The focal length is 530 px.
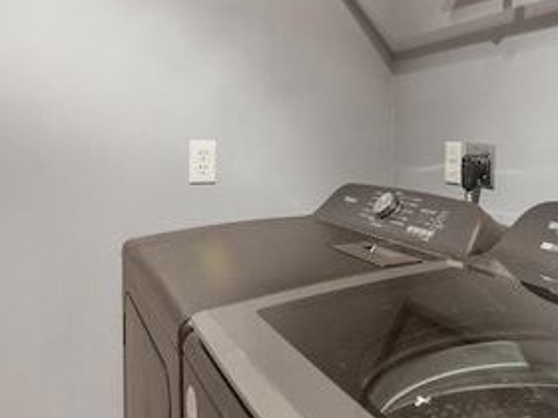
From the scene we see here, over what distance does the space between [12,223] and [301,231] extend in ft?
2.46

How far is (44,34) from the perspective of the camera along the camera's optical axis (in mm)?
1522

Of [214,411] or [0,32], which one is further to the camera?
[0,32]

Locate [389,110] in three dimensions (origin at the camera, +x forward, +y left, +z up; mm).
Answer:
(1854, -404, 357)

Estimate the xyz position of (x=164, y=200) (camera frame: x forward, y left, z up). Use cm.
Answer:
(166, 30, 4)

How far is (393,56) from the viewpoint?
5.99 feet

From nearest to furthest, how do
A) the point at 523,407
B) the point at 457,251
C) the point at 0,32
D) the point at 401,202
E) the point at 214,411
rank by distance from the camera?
the point at 523,407
the point at 214,411
the point at 457,251
the point at 401,202
the point at 0,32

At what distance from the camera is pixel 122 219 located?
64.5 inches

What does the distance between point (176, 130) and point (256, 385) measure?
1.18 metres

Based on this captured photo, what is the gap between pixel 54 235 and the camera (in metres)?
1.60

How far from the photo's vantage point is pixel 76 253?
63.7 inches

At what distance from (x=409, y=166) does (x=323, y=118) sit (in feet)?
1.10

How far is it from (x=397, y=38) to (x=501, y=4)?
21.8 inches

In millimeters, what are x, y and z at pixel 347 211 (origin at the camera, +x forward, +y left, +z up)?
(1432, -194, -6)

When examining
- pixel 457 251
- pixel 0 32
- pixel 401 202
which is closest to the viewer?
pixel 457 251

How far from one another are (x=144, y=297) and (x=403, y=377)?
606 mm

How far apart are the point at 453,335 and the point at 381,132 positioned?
1258 millimetres

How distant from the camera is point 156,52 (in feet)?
5.25

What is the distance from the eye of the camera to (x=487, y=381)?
60 centimetres

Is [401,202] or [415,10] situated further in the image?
[415,10]

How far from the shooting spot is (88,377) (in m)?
1.67

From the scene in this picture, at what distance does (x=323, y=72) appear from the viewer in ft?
5.78

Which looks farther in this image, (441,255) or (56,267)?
(56,267)
